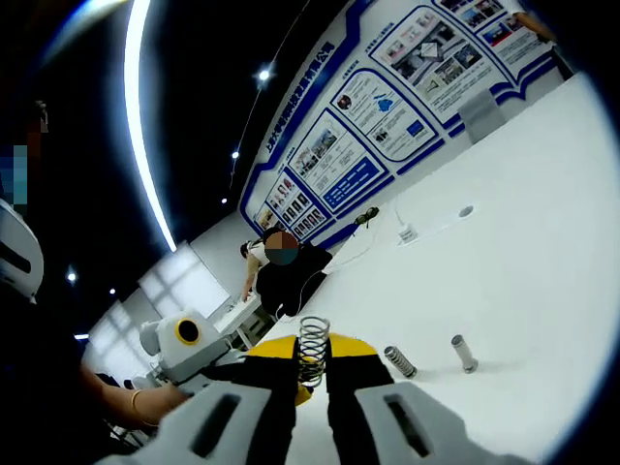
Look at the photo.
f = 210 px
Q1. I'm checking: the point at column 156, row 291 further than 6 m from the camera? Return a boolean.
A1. false

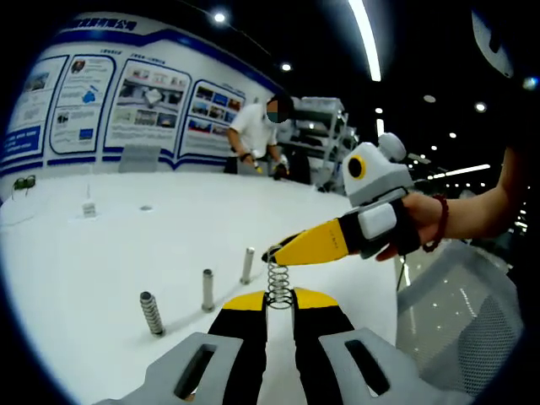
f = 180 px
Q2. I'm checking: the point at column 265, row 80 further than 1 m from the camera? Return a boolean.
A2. true

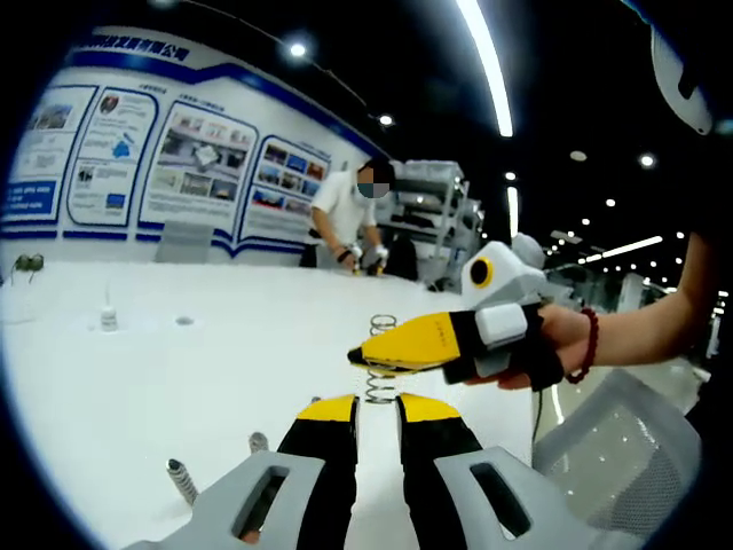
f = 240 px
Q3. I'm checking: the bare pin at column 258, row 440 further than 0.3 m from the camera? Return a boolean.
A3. false

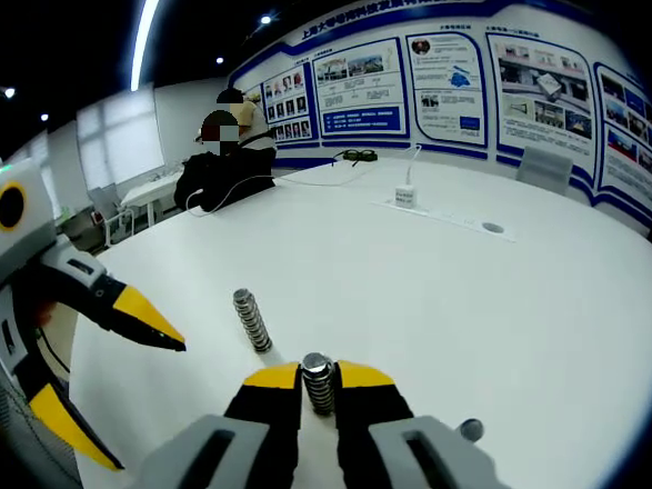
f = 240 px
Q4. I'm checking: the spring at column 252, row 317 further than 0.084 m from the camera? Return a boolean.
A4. true

